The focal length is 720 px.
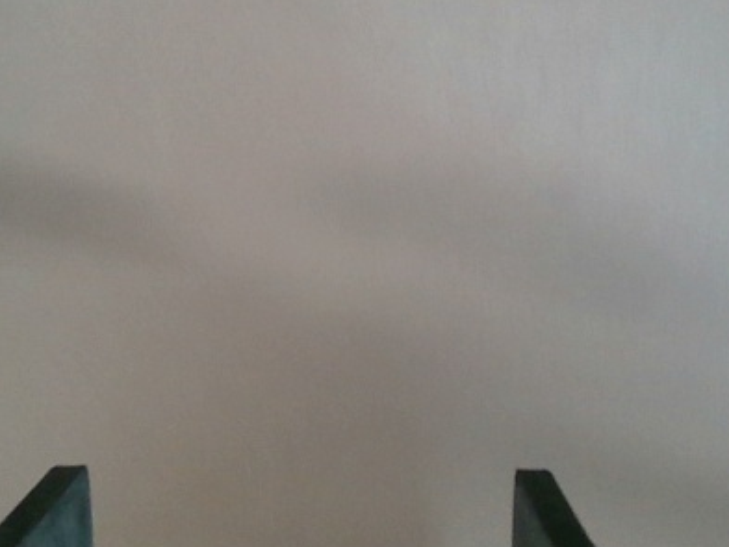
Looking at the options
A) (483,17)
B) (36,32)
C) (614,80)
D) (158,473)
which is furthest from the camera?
(158,473)

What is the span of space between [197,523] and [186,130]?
20.8 cm

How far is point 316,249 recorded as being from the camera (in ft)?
1.116

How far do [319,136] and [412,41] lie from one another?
59 millimetres

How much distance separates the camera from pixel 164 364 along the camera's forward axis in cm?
34.6

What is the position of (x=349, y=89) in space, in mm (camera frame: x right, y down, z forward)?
(-7, -82, 317)

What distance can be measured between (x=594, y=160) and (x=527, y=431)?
0.152m

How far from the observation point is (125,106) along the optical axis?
0.300 metres

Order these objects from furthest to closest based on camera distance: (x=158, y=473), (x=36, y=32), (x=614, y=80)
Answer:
1. (x=158, y=473)
2. (x=614, y=80)
3. (x=36, y=32)

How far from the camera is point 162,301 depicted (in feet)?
1.097

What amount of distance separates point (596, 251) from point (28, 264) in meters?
0.273

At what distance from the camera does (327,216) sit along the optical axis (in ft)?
1.100

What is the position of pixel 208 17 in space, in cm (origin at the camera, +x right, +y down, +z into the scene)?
(-6.5, -10.7, 29.4)

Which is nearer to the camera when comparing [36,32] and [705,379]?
[36,32]

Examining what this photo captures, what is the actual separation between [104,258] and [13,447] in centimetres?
10.8

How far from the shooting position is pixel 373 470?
391mm

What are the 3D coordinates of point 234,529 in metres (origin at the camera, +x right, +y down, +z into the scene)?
(-0.070, 0.136, 0.388)

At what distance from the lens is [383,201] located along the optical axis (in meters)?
0.338

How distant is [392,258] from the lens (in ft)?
1.146

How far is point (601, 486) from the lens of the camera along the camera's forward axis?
427 mm

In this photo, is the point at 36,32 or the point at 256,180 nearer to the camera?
the point at 36,32

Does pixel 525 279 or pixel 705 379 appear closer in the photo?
pixel 525 279
